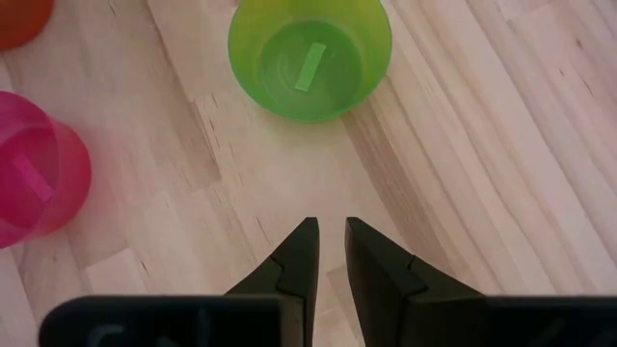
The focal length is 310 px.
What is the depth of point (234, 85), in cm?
27.4
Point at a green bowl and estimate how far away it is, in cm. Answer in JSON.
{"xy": [310, 58], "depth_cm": 27.4}
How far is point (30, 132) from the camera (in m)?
0.27
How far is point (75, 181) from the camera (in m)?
0.24
